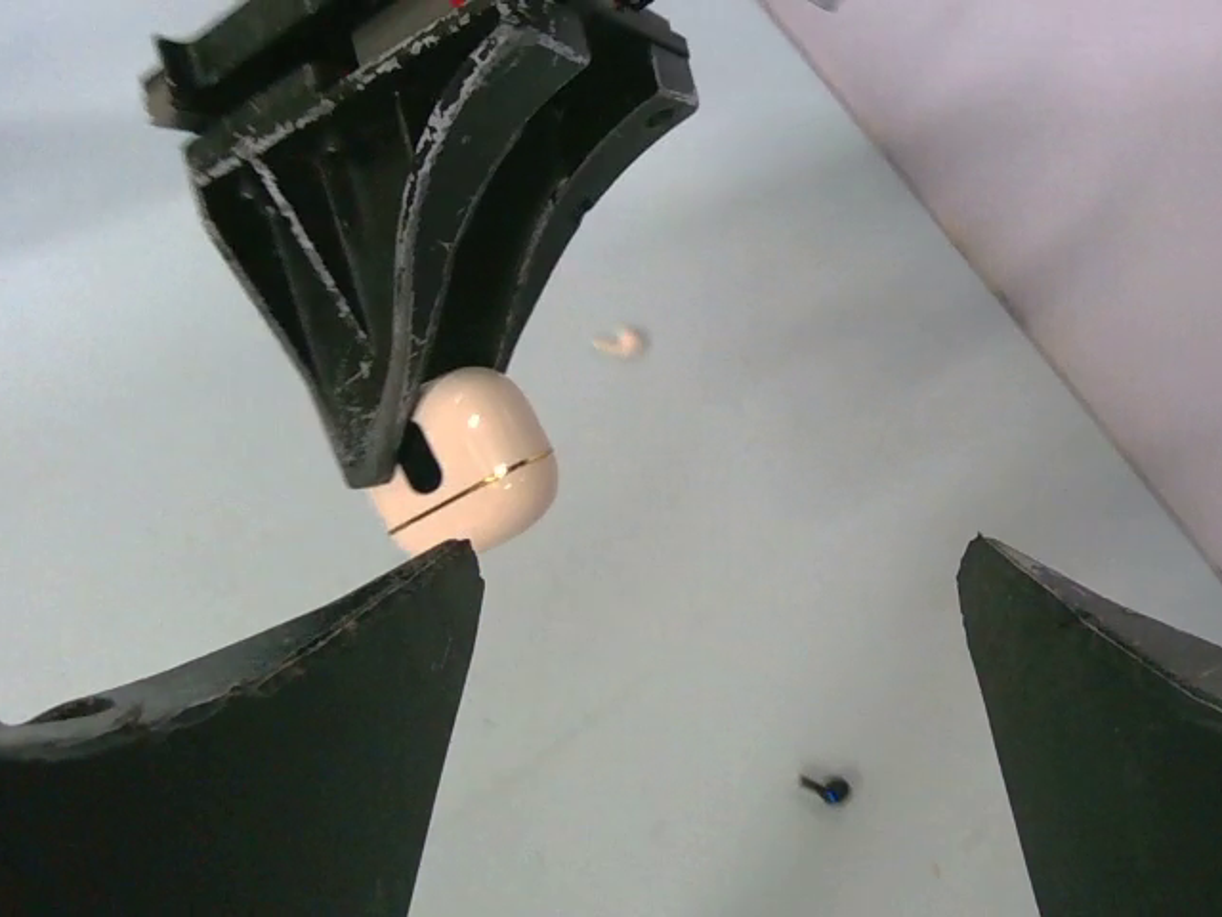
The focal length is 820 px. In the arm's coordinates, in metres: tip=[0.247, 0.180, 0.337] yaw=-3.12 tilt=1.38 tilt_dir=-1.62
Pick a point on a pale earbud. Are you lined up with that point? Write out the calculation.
Pale earbud: at (470, 491)
Where the gripper would land, going straight down: (517, 774)
Error right in the picture ~ -0.045 m
Error up in the picture ~ 0.032 m
Picture right, in the arm's axes = (cos(yaw), sin(yaw)) = (cos(-3.12), sin(-3.12)) = (-1.000, -0.022)
Picture up, in the arm's axes = (-sin(yaw), cos(yaw)) = (0.022, -1.000)
Move = error right * picture right + error up * picture up = -0.045 * (-1.000, -0.022) + 0.032 * (0.022, -1.000) = (0.046, -0.031) m
Target = tip + move = (0.247, 0.180) + (0.046, -0.031) = (0.293, 0.149) m
Distance to move = sqrt(0.046**2 + (-0.031)**2) = 0.055 m
Lined up (within 0.02 m)? 0.055 >= 0.02, so no
